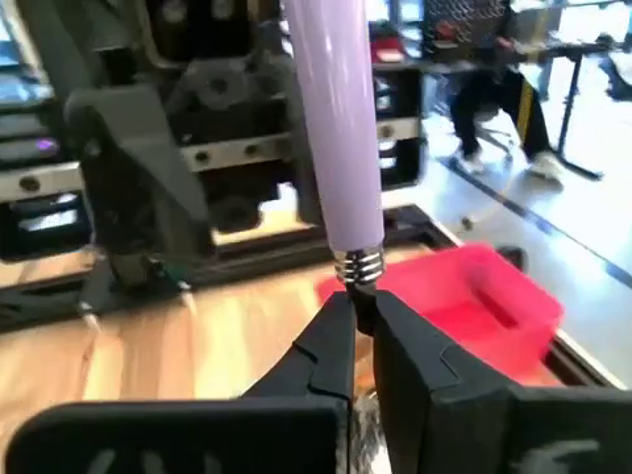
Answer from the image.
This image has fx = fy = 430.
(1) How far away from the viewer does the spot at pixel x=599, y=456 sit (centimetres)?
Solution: 3.5
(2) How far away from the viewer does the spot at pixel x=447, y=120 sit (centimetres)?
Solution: 323.4
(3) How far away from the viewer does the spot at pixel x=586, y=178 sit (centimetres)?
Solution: 265.8
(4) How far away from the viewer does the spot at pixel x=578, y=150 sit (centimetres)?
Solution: 301.6
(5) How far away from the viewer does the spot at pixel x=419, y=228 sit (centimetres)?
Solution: 56.9
